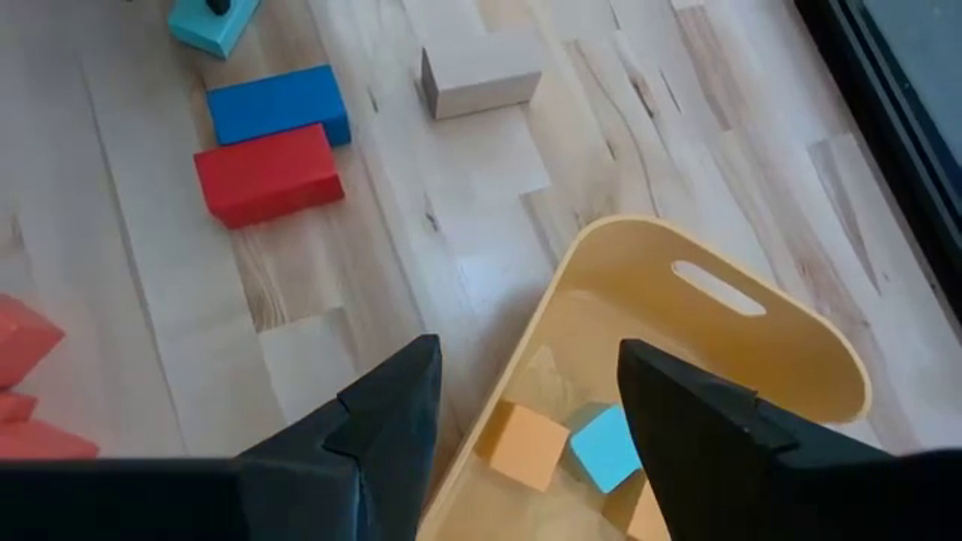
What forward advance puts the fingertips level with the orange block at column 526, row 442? Approximately 8.2 centimetres
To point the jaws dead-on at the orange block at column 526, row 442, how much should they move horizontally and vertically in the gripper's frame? 0.6 centimetres to the right, 9.2 centimetres down
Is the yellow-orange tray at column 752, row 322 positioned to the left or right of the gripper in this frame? Right
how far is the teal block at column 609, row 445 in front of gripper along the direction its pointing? Approximately 8.5 centimetres
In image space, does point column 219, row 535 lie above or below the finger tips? Below
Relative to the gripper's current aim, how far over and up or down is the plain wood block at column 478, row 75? 1.6 centimetres to the left, 6.3 centimetres up
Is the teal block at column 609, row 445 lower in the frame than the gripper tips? Yes
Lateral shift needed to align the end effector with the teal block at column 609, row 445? 4.5 centimetres to the right
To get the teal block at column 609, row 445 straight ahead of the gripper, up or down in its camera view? Down
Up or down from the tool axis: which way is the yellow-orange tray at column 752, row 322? Down
